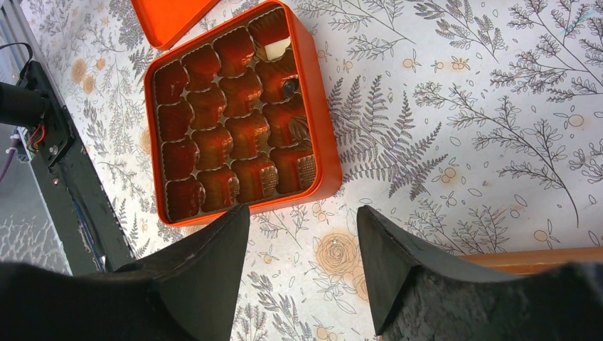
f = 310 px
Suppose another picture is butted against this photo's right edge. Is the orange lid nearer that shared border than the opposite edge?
no
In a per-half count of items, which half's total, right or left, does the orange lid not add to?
right
